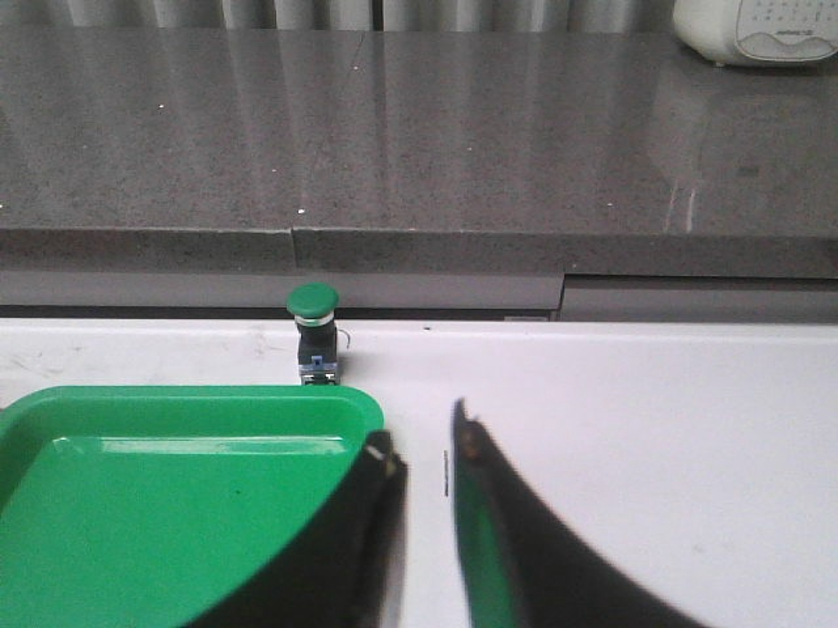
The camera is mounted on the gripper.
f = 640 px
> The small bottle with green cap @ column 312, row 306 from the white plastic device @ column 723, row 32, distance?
roughly 66.6 centimetres
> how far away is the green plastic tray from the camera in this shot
roughly 41.0 centimetres
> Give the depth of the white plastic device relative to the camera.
roughly 81.0 centimetres
